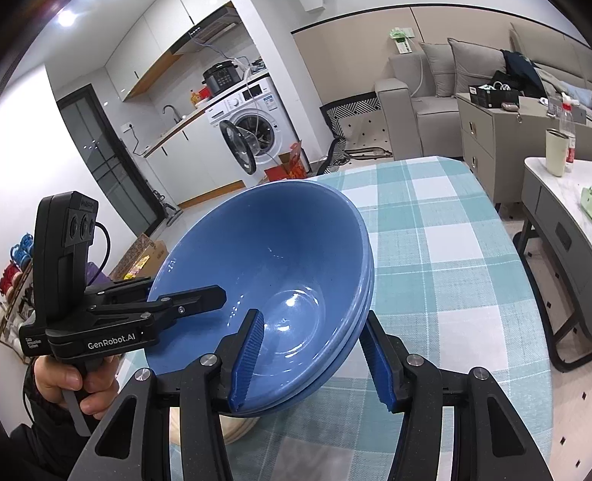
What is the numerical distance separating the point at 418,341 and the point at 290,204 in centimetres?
18.4

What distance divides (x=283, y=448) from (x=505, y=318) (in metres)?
0.270

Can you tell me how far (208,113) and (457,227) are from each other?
6.258 feet

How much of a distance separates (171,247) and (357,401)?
2151 mm

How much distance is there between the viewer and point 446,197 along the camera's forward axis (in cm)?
33.7

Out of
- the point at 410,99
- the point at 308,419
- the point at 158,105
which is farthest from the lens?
the point at 158,105

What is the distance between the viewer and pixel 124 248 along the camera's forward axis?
1.478 meters

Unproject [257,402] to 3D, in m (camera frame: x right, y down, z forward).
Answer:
(-0.017, 0.065, 0.077)

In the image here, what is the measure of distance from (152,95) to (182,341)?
3.258 metres

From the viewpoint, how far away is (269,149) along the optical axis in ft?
5.627

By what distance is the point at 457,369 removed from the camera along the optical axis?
0.155 meters

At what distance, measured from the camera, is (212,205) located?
88.28 inches

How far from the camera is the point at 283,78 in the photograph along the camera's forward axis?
1.327 m

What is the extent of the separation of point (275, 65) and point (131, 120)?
1.958 meters

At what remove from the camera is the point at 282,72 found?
4.253 feet

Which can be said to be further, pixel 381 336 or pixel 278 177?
pixel 278 177

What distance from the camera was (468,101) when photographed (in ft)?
2.049

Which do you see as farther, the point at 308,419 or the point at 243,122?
the point at 243,122

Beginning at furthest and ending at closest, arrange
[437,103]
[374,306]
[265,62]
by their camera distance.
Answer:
1. [265,62]
2. [437,103]
3. [374,306]

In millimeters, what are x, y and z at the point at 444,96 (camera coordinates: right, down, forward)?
(1037, -1073, 1190)

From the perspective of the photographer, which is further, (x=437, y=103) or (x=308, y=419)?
(x=437, y=103)

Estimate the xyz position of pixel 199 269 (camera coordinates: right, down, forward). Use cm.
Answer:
(-8.6, 2.4, 19.4)

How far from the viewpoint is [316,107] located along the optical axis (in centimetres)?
168.6
